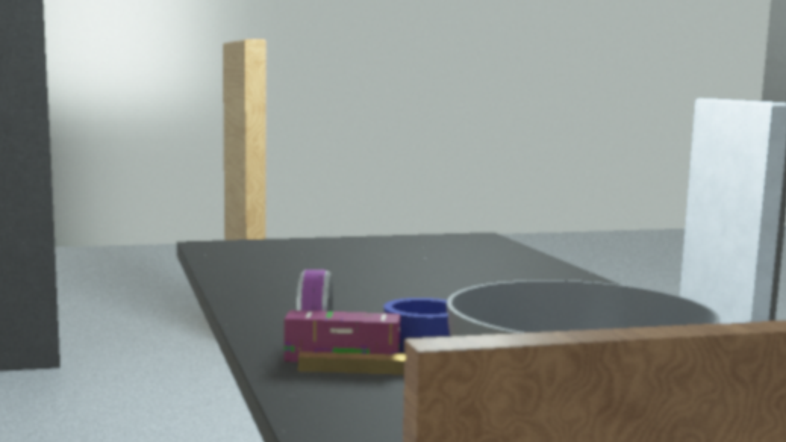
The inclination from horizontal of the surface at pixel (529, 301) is 82 degrees.
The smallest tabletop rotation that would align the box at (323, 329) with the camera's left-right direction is 3 degrees.
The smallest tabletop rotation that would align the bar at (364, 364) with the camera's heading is 90 degrees.
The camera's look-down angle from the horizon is 8 degrees.
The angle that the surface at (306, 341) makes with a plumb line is 0 degrees.
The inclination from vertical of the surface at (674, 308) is 5 degrees.
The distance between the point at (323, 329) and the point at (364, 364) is 2.5 inches.
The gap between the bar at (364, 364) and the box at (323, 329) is 0.4 inches.
